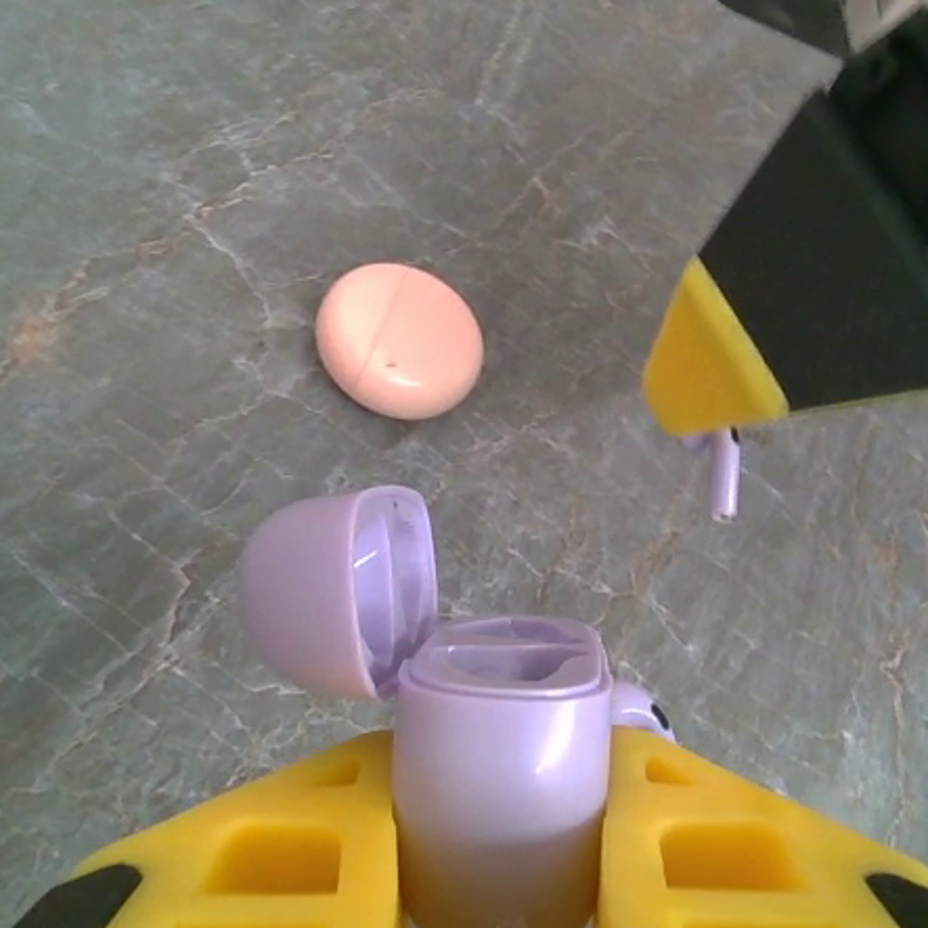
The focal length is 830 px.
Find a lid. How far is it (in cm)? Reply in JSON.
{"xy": [338, 577], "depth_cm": 7.2}
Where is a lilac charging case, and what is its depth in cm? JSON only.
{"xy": [510, 702], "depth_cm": 6.8}
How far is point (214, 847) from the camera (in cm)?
6.5
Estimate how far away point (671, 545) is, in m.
0.263
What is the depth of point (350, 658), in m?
0.073
